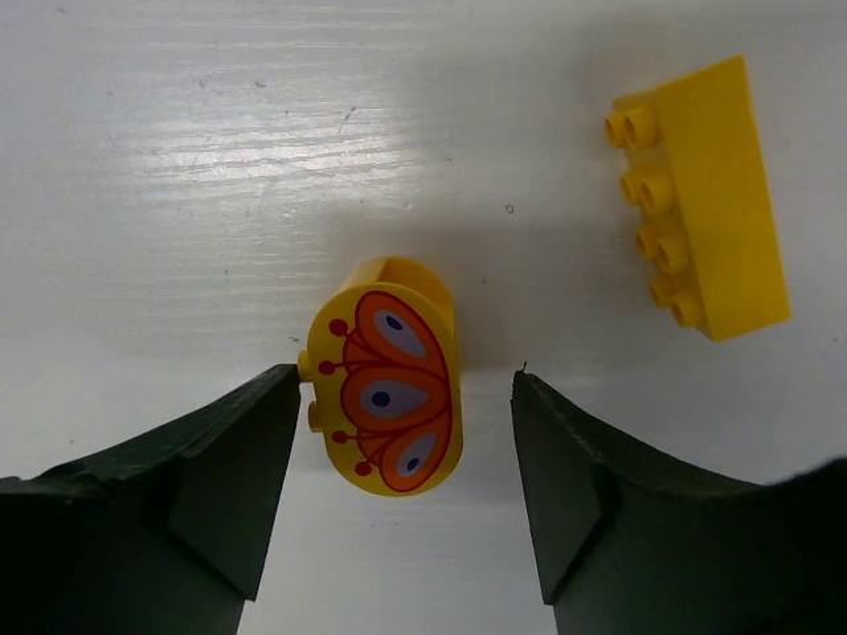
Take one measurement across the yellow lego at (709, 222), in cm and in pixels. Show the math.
Real span ≈ 6.2 cm
Edges: (671, 84), (740, 334)
Span in the image = sqrt((740 - 671)^2 + (334 - 84)^2) = 259 px
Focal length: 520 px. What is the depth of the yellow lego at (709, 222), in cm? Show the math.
Depth = focal length * real span / span in the image = 520 * 6.2 / 259 = 12.4 cm
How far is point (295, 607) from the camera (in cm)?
20.4
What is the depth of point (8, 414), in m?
0.181
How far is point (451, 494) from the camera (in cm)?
18.4
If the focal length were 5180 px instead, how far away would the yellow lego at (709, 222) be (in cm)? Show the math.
Depth = focal length * real span / span in the image = 5180 * 6.2 / 259 = 124.0 cm
